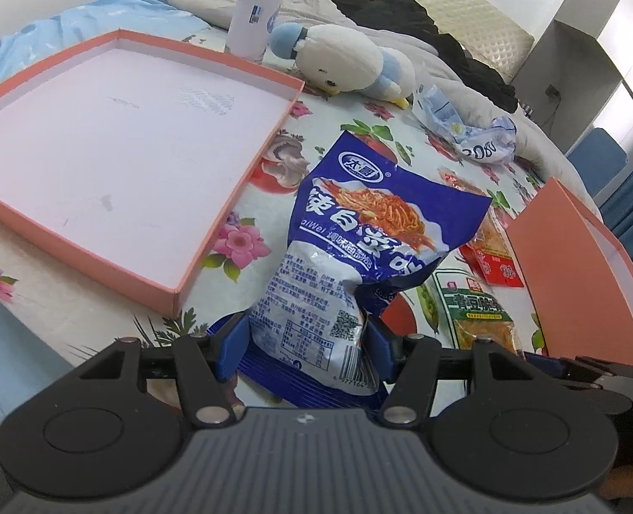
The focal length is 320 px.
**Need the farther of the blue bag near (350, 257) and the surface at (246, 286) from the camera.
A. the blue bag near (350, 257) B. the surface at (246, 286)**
B

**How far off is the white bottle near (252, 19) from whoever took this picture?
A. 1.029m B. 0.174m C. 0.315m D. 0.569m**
C

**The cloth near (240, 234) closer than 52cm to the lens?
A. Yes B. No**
A

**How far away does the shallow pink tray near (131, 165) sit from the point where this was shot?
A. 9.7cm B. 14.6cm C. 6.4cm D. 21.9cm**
D

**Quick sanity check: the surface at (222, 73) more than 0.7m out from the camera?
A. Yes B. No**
B

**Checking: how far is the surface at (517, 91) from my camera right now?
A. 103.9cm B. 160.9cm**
B

